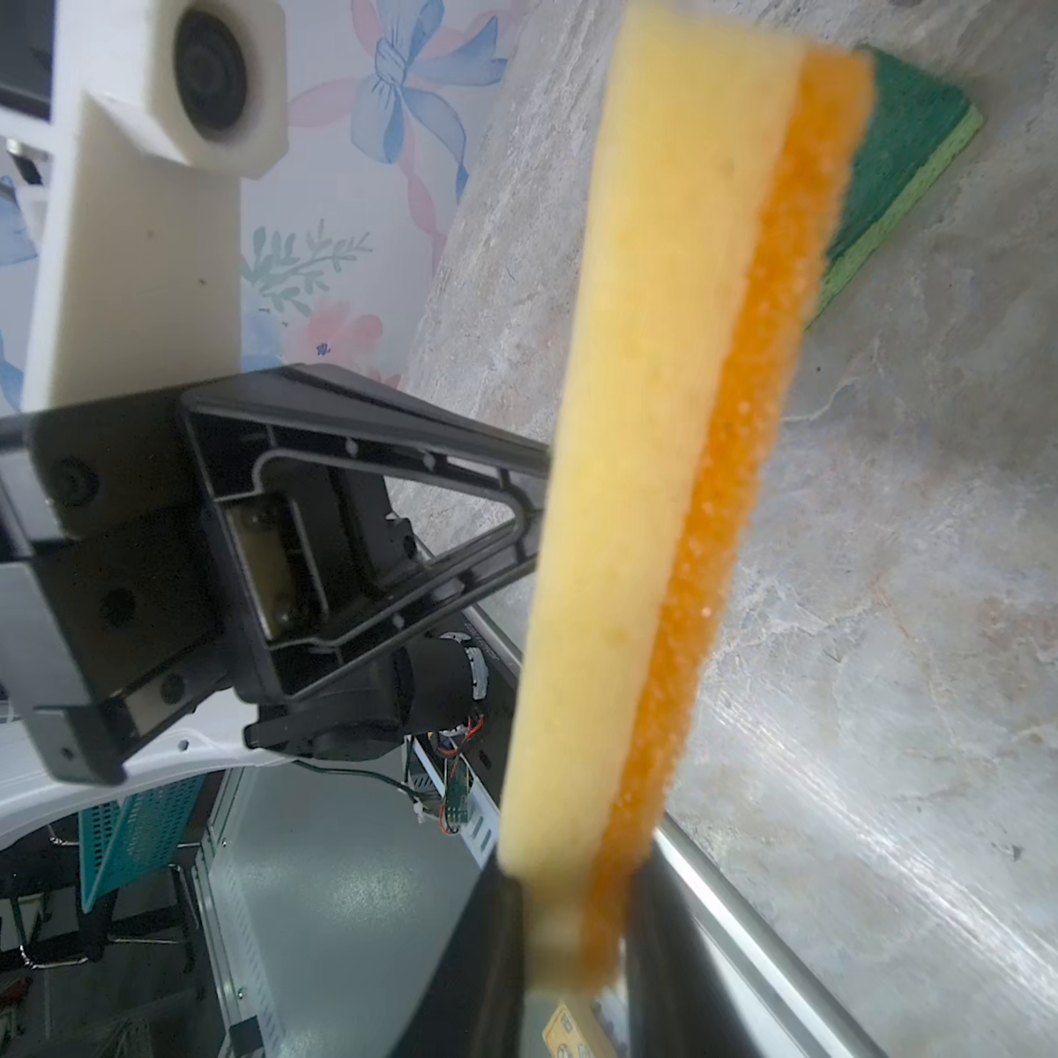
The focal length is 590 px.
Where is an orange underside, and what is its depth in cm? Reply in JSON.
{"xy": [746, 383], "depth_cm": 5.6}
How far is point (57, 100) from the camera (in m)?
0.103
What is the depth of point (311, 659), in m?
0.133
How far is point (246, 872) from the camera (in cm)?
67.2
